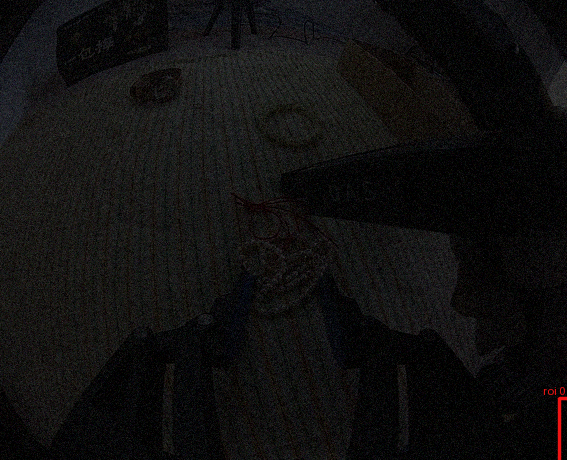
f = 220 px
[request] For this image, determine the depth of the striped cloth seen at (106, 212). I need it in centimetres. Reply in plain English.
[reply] Looks like 11.5 cm.
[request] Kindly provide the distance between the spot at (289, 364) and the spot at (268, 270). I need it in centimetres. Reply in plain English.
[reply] My estimate is 5.5 cm.
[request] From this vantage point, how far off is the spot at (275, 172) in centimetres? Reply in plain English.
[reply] Approximately 15.5 cm.
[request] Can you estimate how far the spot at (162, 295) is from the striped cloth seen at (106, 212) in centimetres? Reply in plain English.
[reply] Close to 7.5 cm.
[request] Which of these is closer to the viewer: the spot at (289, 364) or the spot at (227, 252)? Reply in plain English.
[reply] Pretty sure it's the spot at (289, 364).
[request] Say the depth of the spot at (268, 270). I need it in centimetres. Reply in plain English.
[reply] Approximately 12.2 cm.
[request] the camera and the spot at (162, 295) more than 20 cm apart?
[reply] No.
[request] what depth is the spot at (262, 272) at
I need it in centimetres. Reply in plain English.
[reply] The depth is 12.0 cm.
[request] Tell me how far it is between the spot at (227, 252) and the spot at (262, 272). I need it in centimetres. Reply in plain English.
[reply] Somewhere around 2.3 cm.
